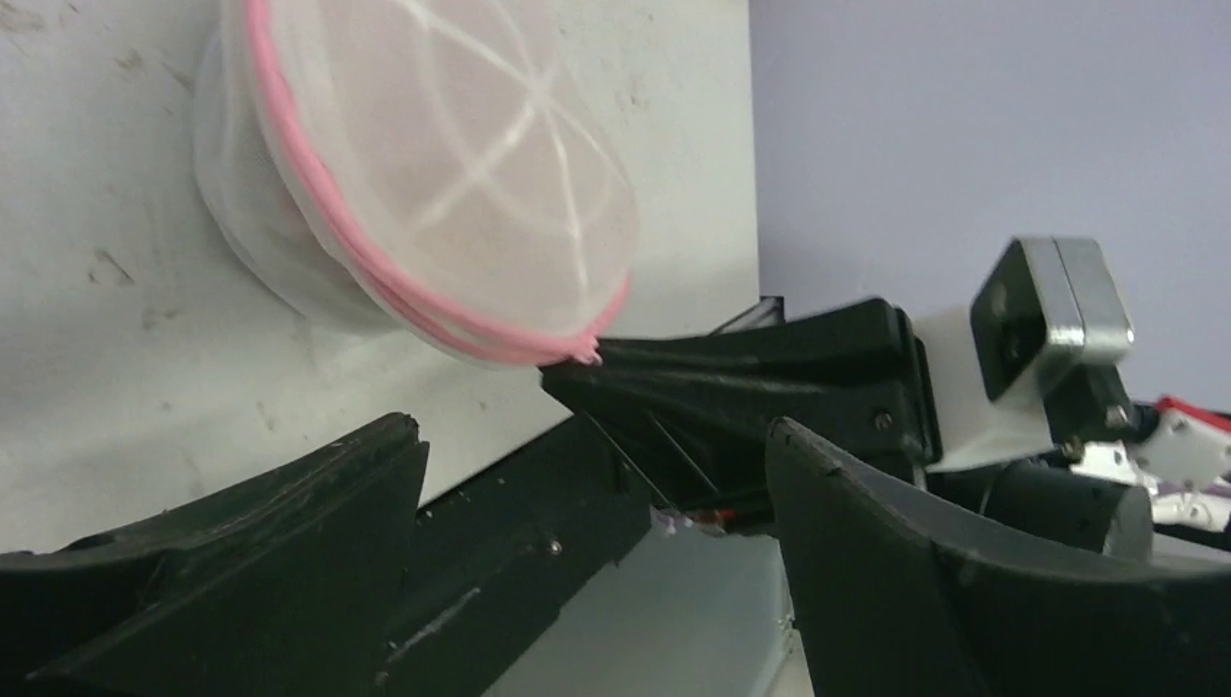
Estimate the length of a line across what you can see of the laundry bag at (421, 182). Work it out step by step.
Physical size ≈ 16.2 cm
Edges: (198, 182), (627, 182)
Size in the image = 627 - 198 = 429 px
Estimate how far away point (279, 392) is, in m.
0.270
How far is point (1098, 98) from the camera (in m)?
0.572
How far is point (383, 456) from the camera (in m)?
0.124
